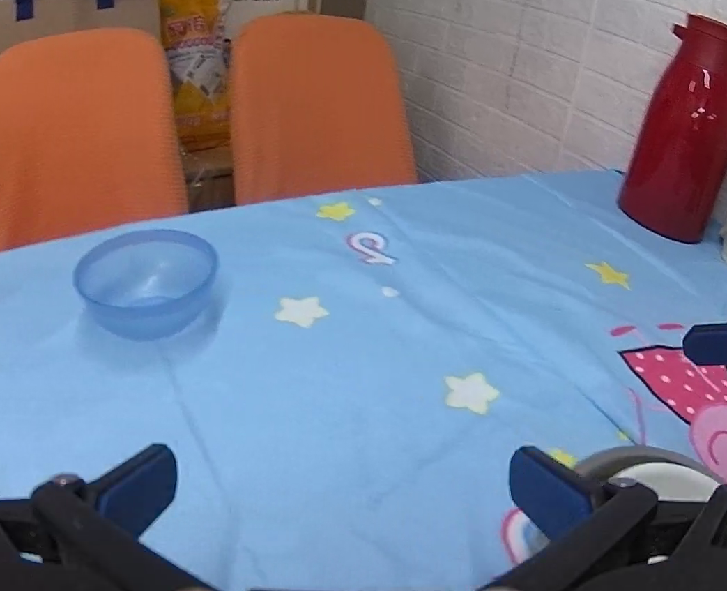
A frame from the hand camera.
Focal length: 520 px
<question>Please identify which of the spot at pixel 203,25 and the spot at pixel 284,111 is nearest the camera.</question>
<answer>The spot at pixel 284,111.</answer>
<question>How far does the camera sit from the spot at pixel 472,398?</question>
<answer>~32.1 cm.</answer>
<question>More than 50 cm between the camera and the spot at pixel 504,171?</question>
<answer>Yes.</answer>
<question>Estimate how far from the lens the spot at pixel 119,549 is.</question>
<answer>~6.7 cm.</answer>
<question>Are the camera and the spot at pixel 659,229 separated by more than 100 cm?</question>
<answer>No.</answer>
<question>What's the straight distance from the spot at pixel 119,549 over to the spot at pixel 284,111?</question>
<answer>~91.7 cm.</answer>
